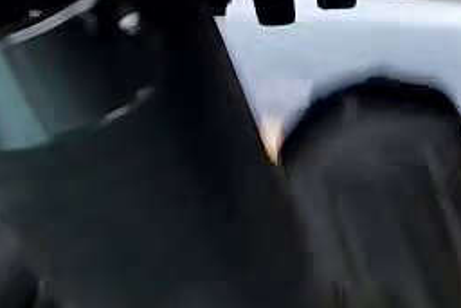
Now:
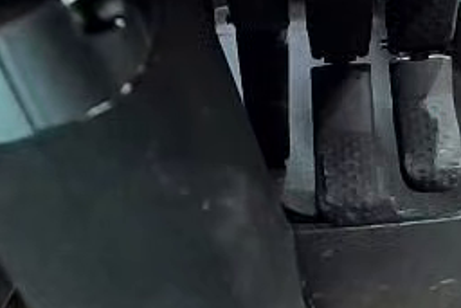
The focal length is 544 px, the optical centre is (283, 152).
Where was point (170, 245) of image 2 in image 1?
on the gripper
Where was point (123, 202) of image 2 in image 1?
on the gripper
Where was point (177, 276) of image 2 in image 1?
on the gripper
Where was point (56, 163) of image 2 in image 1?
on the gripper
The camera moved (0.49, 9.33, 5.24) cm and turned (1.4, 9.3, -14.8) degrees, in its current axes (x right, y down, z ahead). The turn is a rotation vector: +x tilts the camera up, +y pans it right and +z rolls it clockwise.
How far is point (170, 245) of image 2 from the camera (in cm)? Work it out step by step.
Same point in image 1: it moves with the camera, so can't triangulate
Depth ≈ 6.7 cm
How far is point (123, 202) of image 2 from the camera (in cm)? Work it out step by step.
Same point in image 1: it moves with the camera, so can't triangulate
Depth ≈ 6.2 cm
